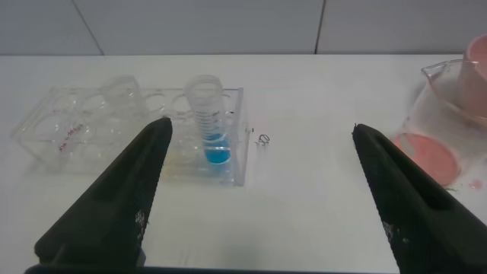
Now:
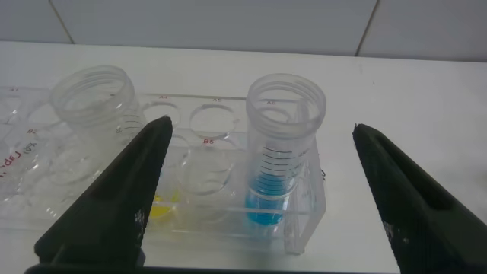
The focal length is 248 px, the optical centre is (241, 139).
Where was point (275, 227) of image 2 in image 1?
[226, 167]
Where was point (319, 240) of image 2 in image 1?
[254, 176]
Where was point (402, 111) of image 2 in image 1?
[336, 95]
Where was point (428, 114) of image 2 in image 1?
[355, 96]
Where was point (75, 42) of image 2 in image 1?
[105, 53]
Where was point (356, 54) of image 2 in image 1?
[314, 52]
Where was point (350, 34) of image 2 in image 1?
[305, 37]
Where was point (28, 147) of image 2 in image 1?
[80, 124]
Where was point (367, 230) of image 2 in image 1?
[287, 171]
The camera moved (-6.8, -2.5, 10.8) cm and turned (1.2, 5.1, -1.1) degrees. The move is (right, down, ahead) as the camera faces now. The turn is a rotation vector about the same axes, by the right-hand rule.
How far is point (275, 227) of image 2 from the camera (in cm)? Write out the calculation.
Same point in image 1: (226, 167)
Lens distortion: small
Corrected for the turn = (226, 167) rotated by (-1.2, -5.1, 1.1) degrees = (203, 172)
Parallax in x = 203 − 275 = -72 px
Pixels from centre = 203 − 241 = -38 px
Depth = (focal length × move right − pixels from centre × move ahead) / parallax = (248 × (-6.8) − (-38) × 10.8) / (-72) = (-1686.4 − (-410.4)) / (-72) = -1276 / (-72) = 17.7 cm
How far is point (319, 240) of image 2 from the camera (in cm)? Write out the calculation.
Same point in image 1: (254, 176)
Lens distortion: small
Corrected for the turn = (254, 176) rotated by (-1.2, -5.1, 1.1) degrees = (231, 181)
Parallax in x = 231 − 319 = -88 px
Pixels from centre = 231 − 241 = -10 px
Depth = (focal length × move right − pixels from centre × move ahead) / parallax = (248 × (-6.8) − (-10) × 10.8) / (-88) = (-1686.4 − (-108)) / (-88) = -1578.4 / (-88) = 17.9 cm
